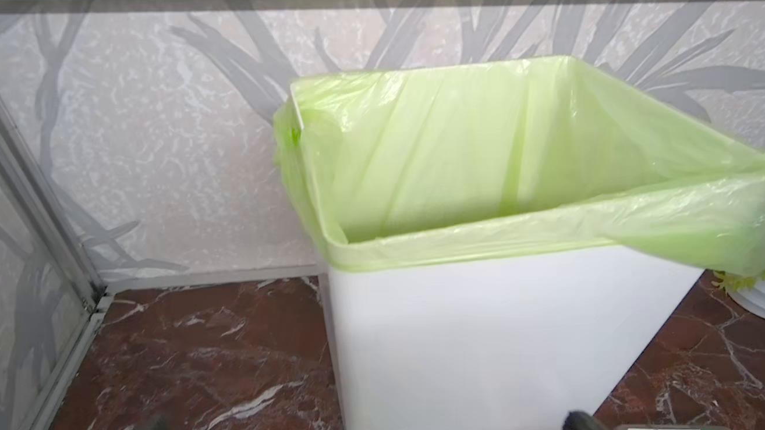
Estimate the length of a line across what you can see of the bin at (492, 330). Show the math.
Physical size ≈ 33.2 cm
Edges: (513, 61), (597, 407)
Size in pixels = √((597 - 513)² + (407 - 61)²) = 356 px
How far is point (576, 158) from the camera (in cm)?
39.6
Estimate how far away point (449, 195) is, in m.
0.453
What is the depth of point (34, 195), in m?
0.496
